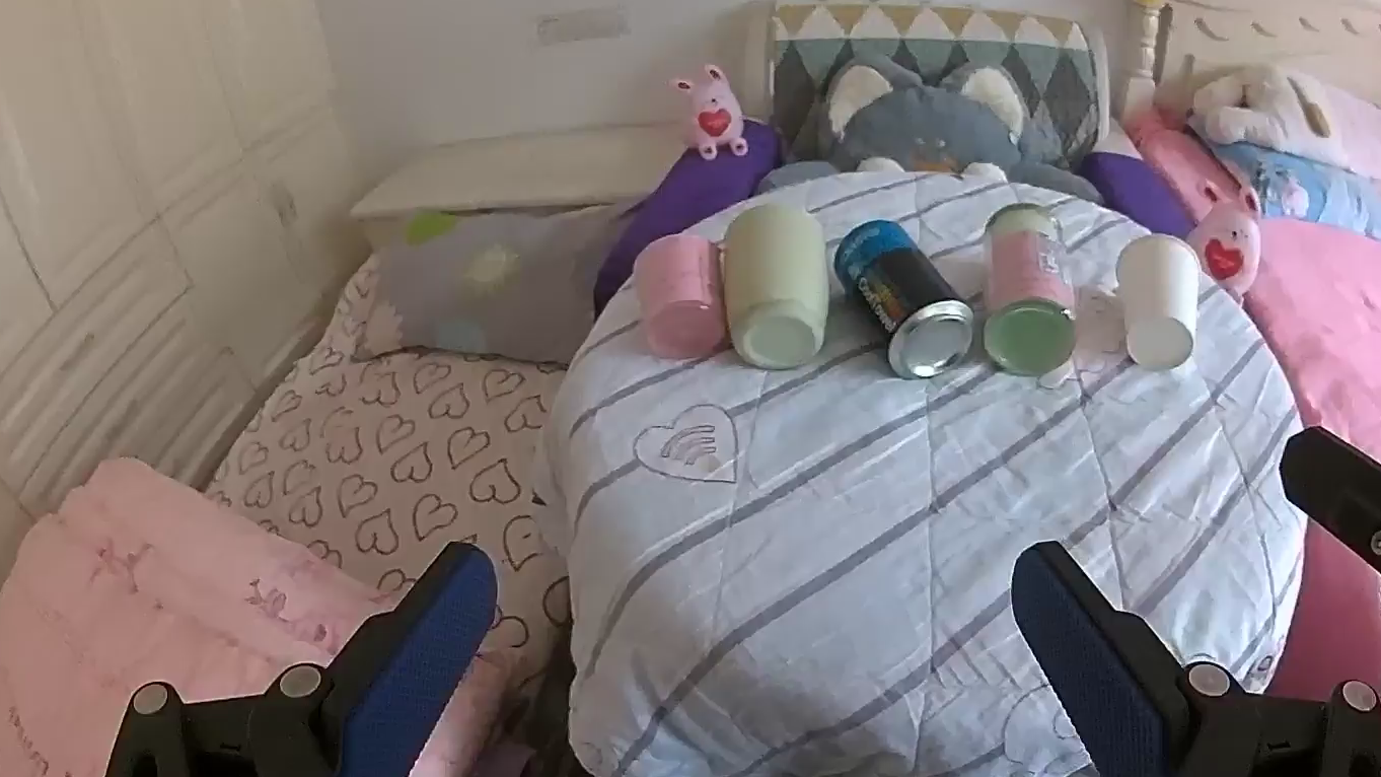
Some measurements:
**Question:** Toward the pale green cup located at (777, 288): does the grey cat plush go closer to the camera or farther from the camera? Return JSON.
**Answer:** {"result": "closer"}

**Question:** Which way, closer to the camera or farther from it, must the grey cat plush be carried to arrive at the pink cup located at (675, 269)? Return JSON.
**Answer:** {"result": "closer"}

**Question:** Is the pink cup located at (675, 269) located up or down from the grey cat plush, as seen in the picture? Return JSON.
**Answer:** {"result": "down"}

